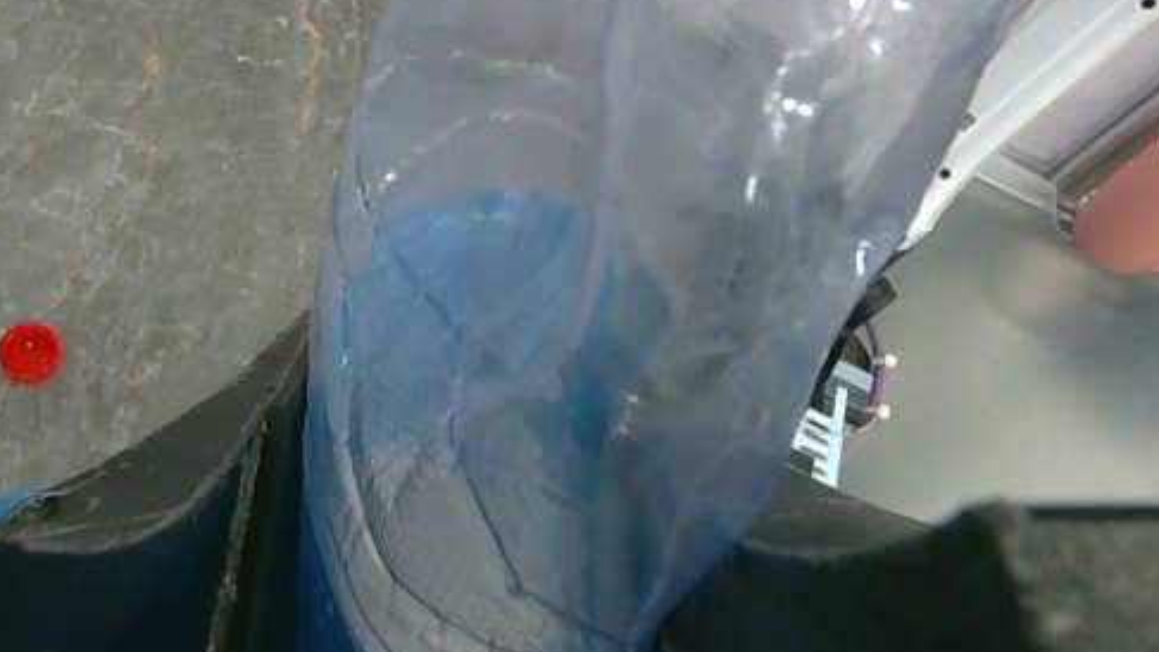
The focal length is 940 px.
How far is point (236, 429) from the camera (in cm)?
9.6
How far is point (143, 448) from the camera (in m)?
0.09
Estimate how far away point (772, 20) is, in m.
0.07
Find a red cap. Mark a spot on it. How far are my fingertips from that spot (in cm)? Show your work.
Where the fingertips would meet: at (451, 332), depth: about 14.9 cm
Red cap: at (27, 353), depth: about 47.3 cm
Forward = object depth - fingertip depth = 47.3 - 14.9 = 32.4 cm
Right of the fingertips: about -21.9 cm
Down from the fingertips: about 5.2 cm
Distance = sqrt(forward^2 + right^2 + down^2) = sqrt(32.4^2 + (-21.9)^2 + 5.2^2) = 39.5 cm
